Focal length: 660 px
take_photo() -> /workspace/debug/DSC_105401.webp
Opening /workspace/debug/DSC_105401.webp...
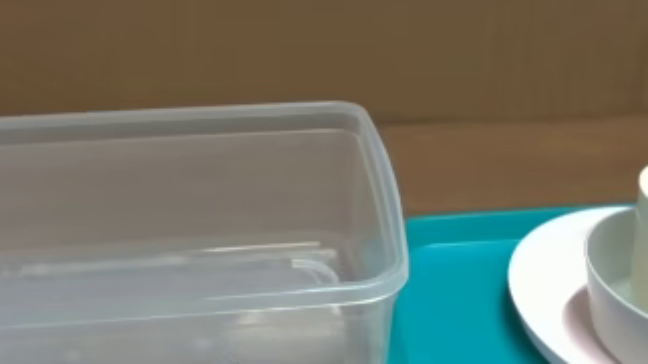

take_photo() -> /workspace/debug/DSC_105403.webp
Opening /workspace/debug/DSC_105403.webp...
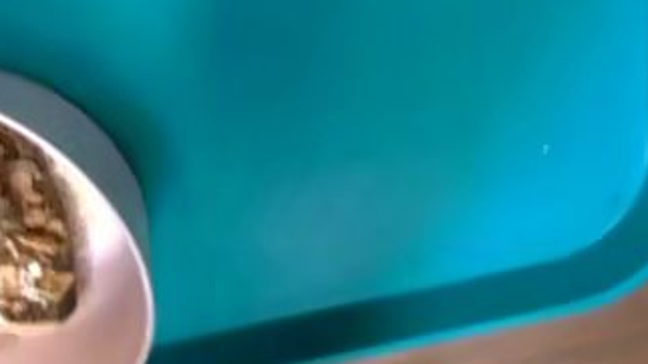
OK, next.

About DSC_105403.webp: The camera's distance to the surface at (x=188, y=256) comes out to 22.7cm.
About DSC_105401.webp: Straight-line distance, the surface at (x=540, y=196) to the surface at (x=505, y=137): 10.8cm.
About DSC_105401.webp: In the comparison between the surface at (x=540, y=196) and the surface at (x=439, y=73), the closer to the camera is the surface at (x=540, y=196).
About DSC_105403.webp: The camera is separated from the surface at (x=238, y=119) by 20.5cm.
